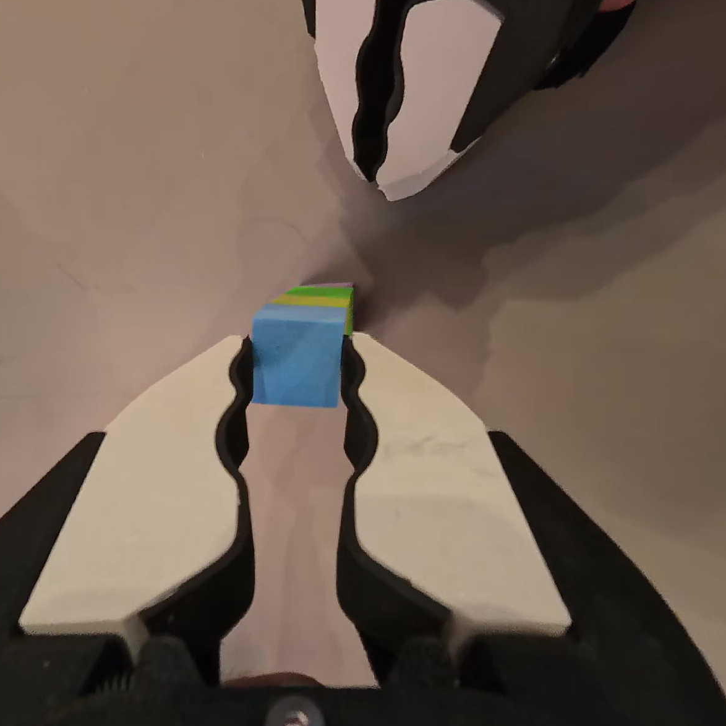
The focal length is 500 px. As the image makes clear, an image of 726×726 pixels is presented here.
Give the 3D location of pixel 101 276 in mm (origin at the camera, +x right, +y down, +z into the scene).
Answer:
(-131, -42, 233)

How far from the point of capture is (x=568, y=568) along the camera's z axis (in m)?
0.072

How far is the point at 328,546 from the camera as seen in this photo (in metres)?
0.272

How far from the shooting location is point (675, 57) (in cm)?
20.7

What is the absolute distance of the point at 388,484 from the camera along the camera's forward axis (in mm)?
82

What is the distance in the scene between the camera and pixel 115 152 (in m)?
0.217

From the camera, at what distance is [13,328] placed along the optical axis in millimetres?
241

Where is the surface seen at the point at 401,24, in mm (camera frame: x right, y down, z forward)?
(9, -92, 143)

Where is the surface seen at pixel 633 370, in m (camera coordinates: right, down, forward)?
(0.117, 0.005, 0.241)

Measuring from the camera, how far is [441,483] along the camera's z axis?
3.29 inches

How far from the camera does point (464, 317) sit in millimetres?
236

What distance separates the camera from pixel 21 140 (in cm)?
21.6
